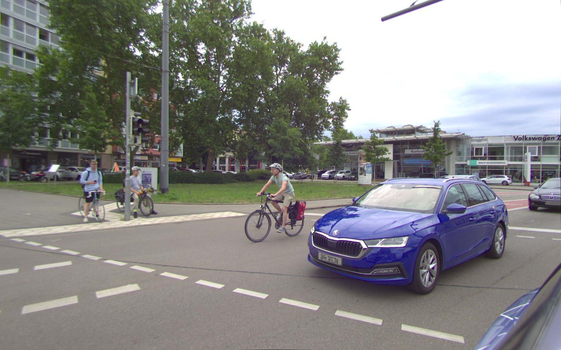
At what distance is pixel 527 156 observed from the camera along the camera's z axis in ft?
138

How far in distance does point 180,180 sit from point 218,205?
1826 centimetres

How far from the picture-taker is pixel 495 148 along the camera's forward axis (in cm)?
4790

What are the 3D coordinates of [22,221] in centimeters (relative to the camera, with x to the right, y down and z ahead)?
(-742, 139, 845)

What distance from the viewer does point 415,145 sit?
55.4 metres

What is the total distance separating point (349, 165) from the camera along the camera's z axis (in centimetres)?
5991

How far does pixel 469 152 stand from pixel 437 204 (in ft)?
184

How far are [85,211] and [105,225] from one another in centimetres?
107

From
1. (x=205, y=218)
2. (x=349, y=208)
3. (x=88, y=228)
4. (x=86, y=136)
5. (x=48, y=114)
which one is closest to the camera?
(x=349, y=208)

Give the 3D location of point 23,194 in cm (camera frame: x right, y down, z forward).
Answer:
(-1256, 107, 1437)

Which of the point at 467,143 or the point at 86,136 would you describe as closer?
the point at 86,136

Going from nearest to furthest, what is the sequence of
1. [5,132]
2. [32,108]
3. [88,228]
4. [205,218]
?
[88,228], [205,218], [5,132], [32,108]

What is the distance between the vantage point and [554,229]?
7.82 m

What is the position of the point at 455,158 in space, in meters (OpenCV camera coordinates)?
(29.58, -2.04, 48.15)

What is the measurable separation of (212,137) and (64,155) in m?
20.8

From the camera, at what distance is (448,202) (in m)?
4.97

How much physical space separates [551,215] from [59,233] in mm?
15754

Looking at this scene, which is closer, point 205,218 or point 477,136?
point 205,218

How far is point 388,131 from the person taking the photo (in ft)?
211

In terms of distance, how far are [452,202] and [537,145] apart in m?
55.7

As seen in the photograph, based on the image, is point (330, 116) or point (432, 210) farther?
point (330, 116)

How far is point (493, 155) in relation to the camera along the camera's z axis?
1956 inches

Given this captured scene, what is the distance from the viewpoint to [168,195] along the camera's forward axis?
47.3 feet
